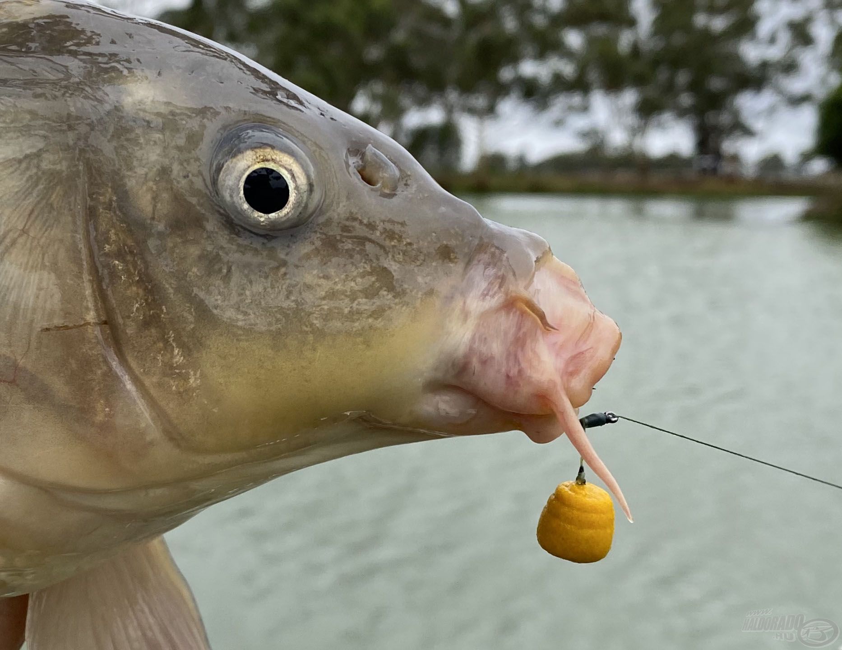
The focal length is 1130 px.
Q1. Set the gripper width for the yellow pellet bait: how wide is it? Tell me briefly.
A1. To fit around the yellow pellet bait, the fingers should spread 1.4 cm.

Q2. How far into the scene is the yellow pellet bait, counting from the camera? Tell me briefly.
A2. In camera coordinates, the yellow pellet bait has a depth of 20.7 cm.

